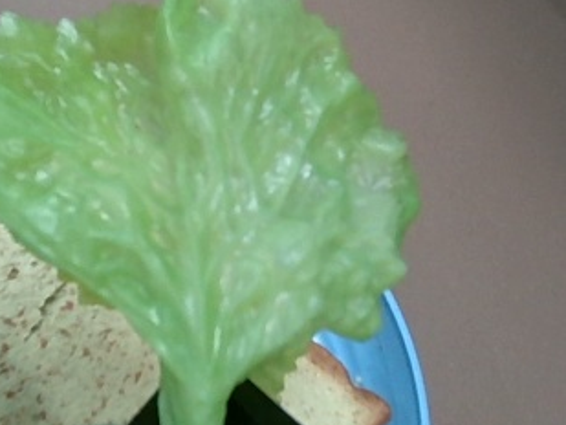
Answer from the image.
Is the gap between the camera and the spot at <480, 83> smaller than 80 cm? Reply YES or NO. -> YES
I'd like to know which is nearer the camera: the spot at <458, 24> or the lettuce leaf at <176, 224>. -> The lettuce leaf at <176, 224>.
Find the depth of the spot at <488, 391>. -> About 28.8 cm from the camera.
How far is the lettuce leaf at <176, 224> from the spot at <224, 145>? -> That's roughly 1.8 cm.
